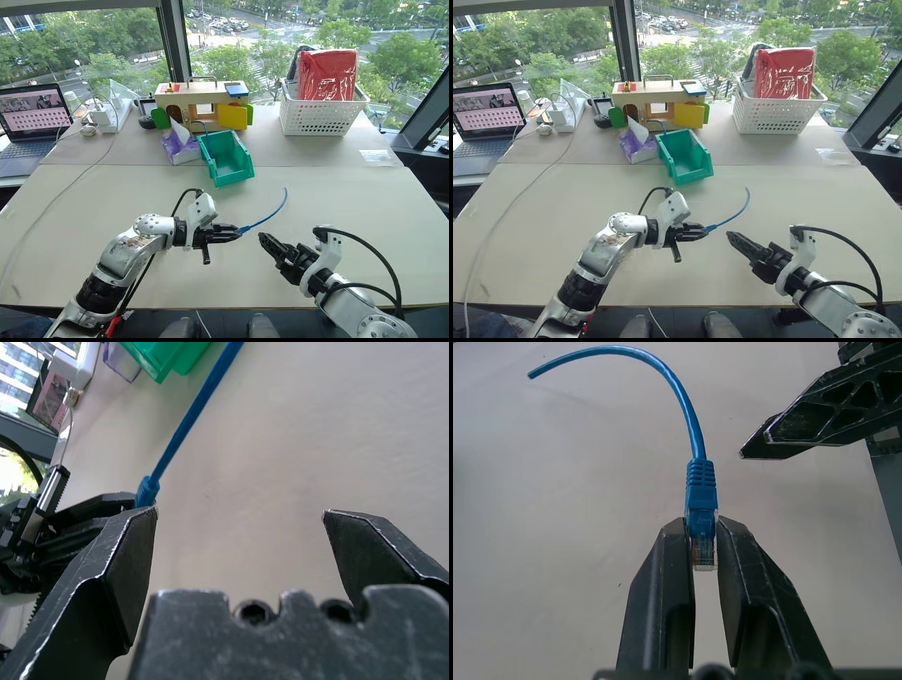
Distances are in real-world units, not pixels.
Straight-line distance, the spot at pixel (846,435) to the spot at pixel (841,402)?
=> About 1.3 cm.
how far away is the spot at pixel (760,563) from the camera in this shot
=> About 6.9 cm.
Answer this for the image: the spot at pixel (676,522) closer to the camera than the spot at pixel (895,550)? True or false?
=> True.
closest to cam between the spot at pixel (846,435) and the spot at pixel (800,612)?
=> The spot at pixel (800,612).
